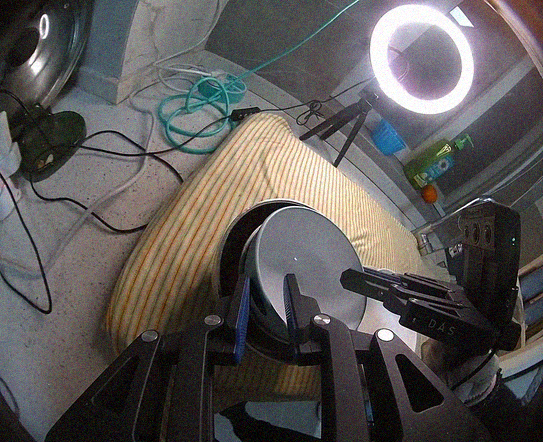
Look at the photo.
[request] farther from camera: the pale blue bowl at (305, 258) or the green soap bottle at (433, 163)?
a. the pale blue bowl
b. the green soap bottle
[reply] b
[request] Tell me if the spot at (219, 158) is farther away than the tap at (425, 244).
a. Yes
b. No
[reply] b
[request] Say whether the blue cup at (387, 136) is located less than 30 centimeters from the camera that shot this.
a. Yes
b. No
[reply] b
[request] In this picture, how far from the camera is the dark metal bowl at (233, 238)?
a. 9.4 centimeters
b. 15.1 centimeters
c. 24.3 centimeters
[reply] b
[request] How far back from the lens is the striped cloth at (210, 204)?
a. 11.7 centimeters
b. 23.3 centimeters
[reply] b
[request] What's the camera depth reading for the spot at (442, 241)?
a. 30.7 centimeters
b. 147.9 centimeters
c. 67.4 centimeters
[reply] c
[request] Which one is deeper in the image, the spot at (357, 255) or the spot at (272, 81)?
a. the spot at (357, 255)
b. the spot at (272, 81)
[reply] b
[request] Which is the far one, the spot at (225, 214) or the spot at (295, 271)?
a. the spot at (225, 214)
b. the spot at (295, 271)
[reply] a
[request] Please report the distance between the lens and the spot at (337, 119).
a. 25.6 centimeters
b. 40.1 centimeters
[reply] b
